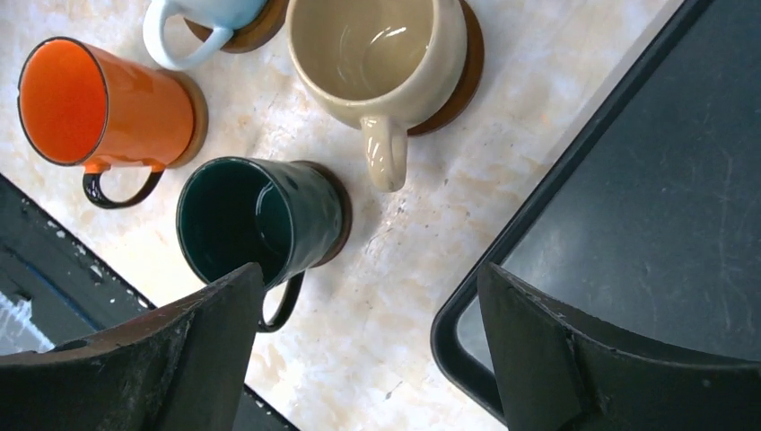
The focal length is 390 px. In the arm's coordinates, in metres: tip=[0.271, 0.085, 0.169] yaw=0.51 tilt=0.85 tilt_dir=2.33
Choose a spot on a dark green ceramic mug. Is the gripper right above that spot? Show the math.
Dark green ceramic mug: at (262, 208)
Where the gripper would land: (429, 234)
Offset right in the picture ~ -0.139 m
Offset up in the picture ~ 0.019 m
Picture right, in the arm's axes = (cos(yaw), sin(yaw)) = (cos(0.51), sin(0.51)) = (0.873, 0.488)
Picture up, in the arm's axes = (-sin(yaw), cos(yaw)) = (-0.488, 0.873)
Move = offset right * picture right + offset up * picture up = -0.139 * (0.873, 0.488) + 0.019 * (-0.488, 0.873) = (-0.131, -0.051) m
Goal = tip + move = (0.271, 0.085) + (-0.131, -0.051) = (0.140, 0.034) m
Length of the move = sqrt((-0.131)**2 + (-0.051)**2) = 0.141 m
Lined up (within 0.02 m)? 0.141 >= 0.02, so no
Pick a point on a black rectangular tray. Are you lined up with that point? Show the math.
Black rectangular tray: at (466, 370)
Where the gripper would land: (429, 234)
Offset right in the picture ~ 0.030 m
Offset up in the picture ~ -0.103 m
Picture right, in the arm's axes = (cos(yaw), sin(yaw)) = (cos(0.51), sin(0.51)) = (0.873, 0.488)
Picture up, in the arm's axes = (-sin(yaw), cos(yaw)) = (-0.488, 0.873)
Move = offset right * picture right + offset up * picture up = 0.030 * (0.873, 0.488) + (-0.103) * (-0.488, 0.873) = (0.076, -0.075) m
Goal = tip + move = (0.271, 0.085) + (0.076, -0.075) = (0.347, 0.010) m
Length of the move = sqrt(0.076**2 + (-0.075)**2) = 0.107 m
Lined up (within 0.02 m)? 0.107 >= 0.02, so no
